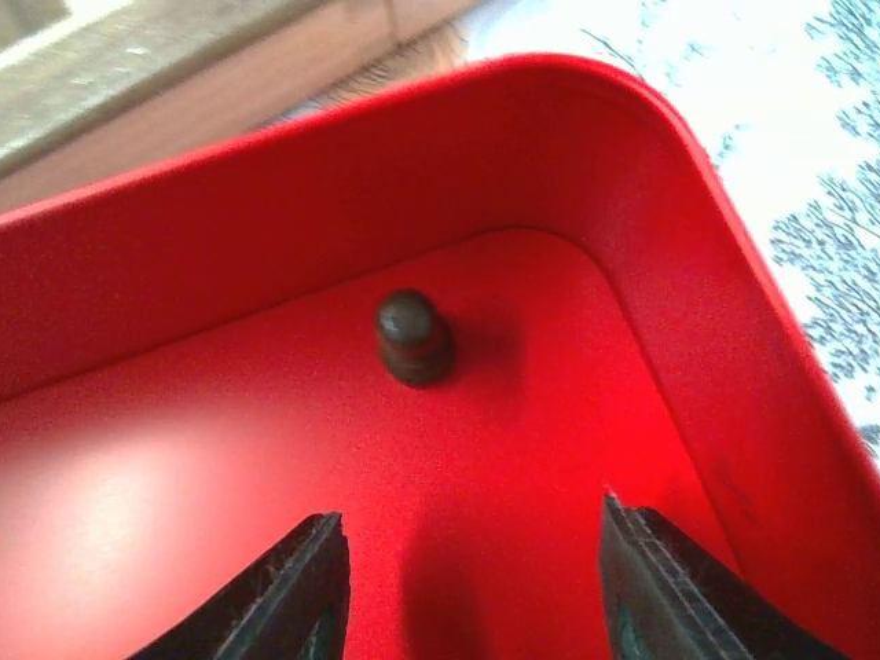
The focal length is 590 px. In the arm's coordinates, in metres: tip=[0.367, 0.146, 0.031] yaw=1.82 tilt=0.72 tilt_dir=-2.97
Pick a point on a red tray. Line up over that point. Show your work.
Red tray: at (94, 303)
Going straight down, the gripper lands at: (479, 537)
Gap right in the picture: about -0.065 m
Gap up in the picture: about 0.038 m
Picture right, in the arm's axes = (cos(yaw), sin(yaw)) = (cos(1.82), sin(1.82)) = (-0.247, 0.969)
Picture up, in the arm's axes = (-sin(yaw), cos(yaw)) = (-0.969, -0.247)
Move = gap right * picture right + gap up * picture up = -0.065 * (-0.247, 0.969) + 0.038 * (-0.969, -0.247) = (-0.021, -0.072) m
Target = tip + move = (0.367, 0.146) + (-0.021, -0.072) = (0.346, 0.074) m
Length of the move = sqrt((-0.021)^2 + (-0.072)^2) = 0.075 m
Already lined up (within 0.02 m)? 0.075 >= 0.02, so no
